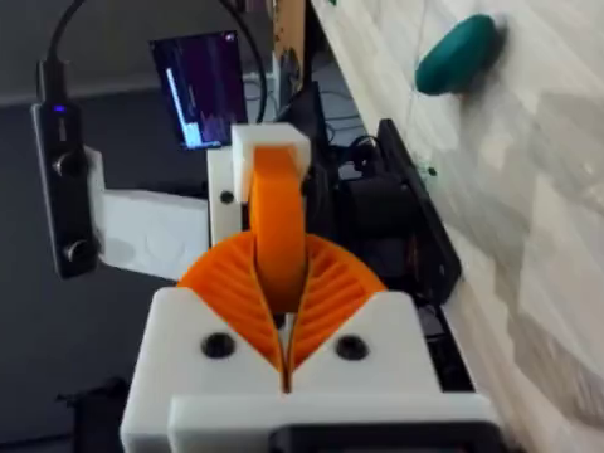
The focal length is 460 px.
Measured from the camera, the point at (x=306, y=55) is 5 ft away.
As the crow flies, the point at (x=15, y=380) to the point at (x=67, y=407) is 1 ft.
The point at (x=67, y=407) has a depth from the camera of 6 ft.
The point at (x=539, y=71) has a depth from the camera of 1 ft.
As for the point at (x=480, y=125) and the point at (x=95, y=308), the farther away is the point at (x=95, y=308).
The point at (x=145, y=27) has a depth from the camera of 9 ft.
